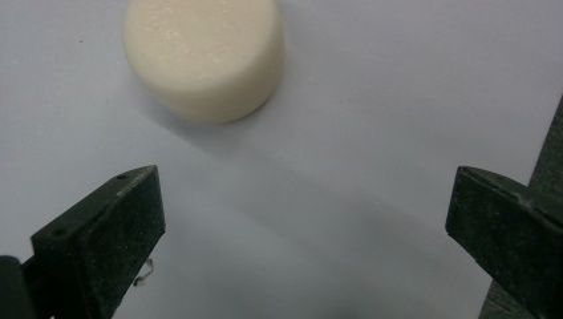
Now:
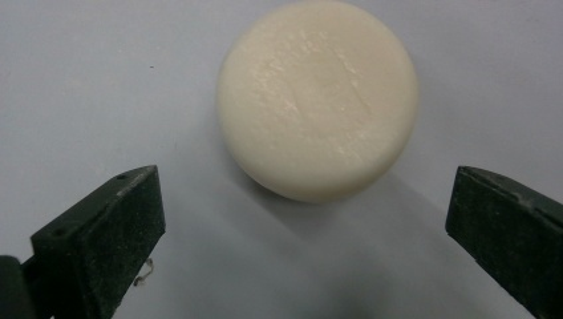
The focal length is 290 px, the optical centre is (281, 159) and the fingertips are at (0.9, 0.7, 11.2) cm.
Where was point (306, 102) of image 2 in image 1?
[189, 30]
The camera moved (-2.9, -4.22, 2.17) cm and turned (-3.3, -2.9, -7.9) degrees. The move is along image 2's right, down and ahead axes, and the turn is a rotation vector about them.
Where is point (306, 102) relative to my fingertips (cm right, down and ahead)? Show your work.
Match in image 1: (189, 30)
Lens distortion: small
Corrected for the turn = (189, 30) rotated by (3.3, 2.9, 7.9) degrees = (222, 1)
Shift in y = 1 - 102 = -101 px
Pixels from centre = 1 - 159 = -158 px
Depth = (focal length * move down - pixels from centre * move ahead) / shift = (290 * (-4.22) - (-158) * 2.17) / (-101) = (-1223.8 - (-342.86)) / (-101) = -880.94 / (-101) = 8.7 cm
Right of the camera = (x - centre x) * depth / focal length = (306 - 281) * 8.7 / 290 = 0.7 cm
Down from the camera = (y - centre y) * depth / focal length = (102 - 159) * 8.7 / 290 = -1.7 cm
Offset = (right, down, depth) - fingertips = (0.7, -1.7, 8.7) - (0.9, 0.7, 11.2) = (-0.2, -2.4, -2.5) cm
Between the fingers? no
